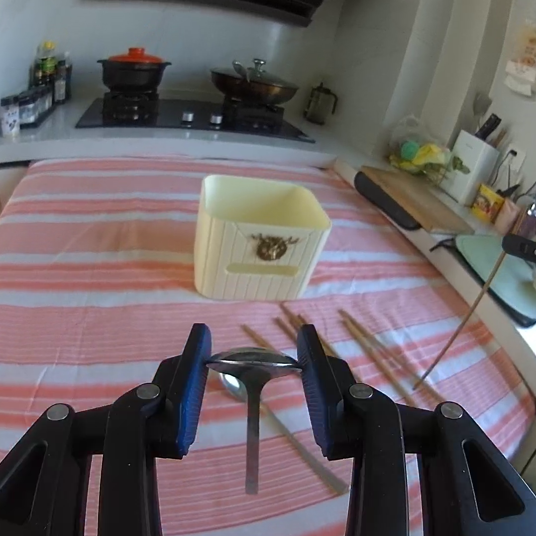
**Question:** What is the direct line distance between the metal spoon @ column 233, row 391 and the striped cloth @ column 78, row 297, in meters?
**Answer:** 0.230 meters

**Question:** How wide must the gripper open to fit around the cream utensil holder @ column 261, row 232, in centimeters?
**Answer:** 15.9 centimeters

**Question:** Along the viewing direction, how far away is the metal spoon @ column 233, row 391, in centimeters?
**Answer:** 30.8 centimeters

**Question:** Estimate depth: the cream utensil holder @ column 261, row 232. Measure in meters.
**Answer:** 0.352 meters

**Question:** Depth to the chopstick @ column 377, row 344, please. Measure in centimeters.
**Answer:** 40.3 centimeters

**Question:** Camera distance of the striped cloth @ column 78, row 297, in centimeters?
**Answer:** 35.4 centimeters

